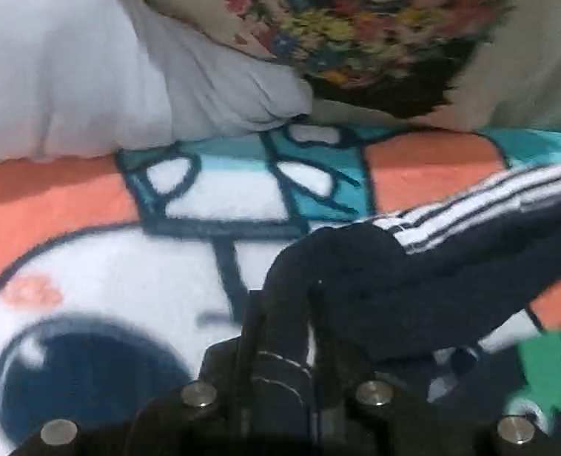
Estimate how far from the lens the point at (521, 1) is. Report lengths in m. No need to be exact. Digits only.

0.20

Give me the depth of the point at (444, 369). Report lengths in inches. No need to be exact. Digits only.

9

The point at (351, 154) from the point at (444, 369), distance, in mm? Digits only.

165

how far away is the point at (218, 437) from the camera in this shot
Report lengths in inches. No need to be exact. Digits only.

3

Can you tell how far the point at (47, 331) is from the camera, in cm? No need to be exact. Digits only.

21

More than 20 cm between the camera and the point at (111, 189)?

Yes.

